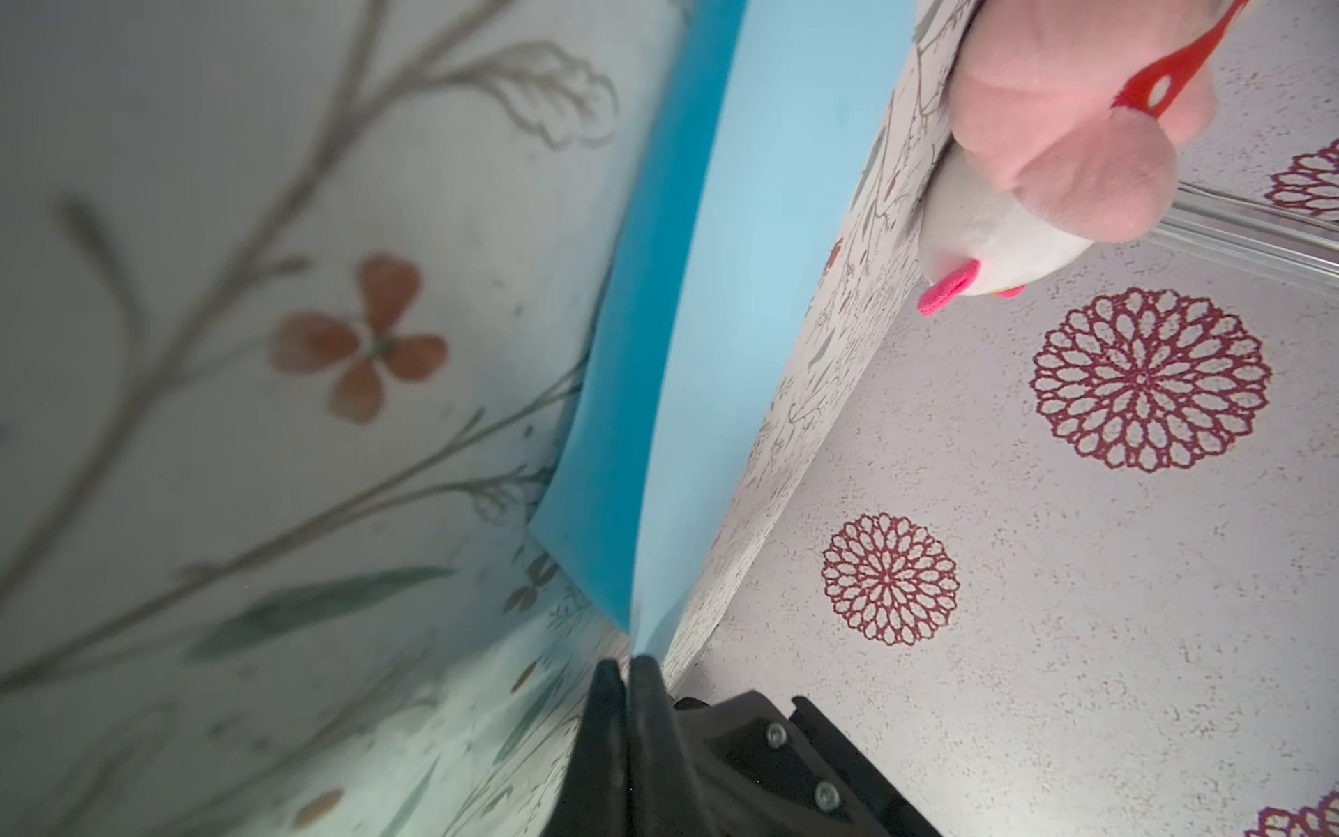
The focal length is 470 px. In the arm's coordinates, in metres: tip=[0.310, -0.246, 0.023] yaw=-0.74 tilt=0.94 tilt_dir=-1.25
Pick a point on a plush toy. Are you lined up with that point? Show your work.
Plush toy: pixel (1081, 91)
Spot straight below the gripper: (546, 608)
Error right in the picture ~ 0.197 m
Error up in the picture ~ 0.057 m
Picture right, in the arm's axes = (cos(yaw), sin(yaw)) = (cos(-0.74), sin(-0.74)) = (0.738, -0.674)
Picture up, in the arm's axes = (-sin(yaw), cos(yaw)) = (0.674, 0.738)
Move = error right * picture right + error up * picture up = 0.197 * (0.738, -0.674) + 0.057 * (0.674, 0.738) = (0.184, -0.091) m
Goal = tip + move = (0.310, -0.246) + (0.184, -0.091) = (0.494, -0.337) m
Length of the move = sqrt(0.184**2 + (-0.091)**2) = 0.205 m
Lined up (within 0.02 m)? 0.205 >= 0.02, so no
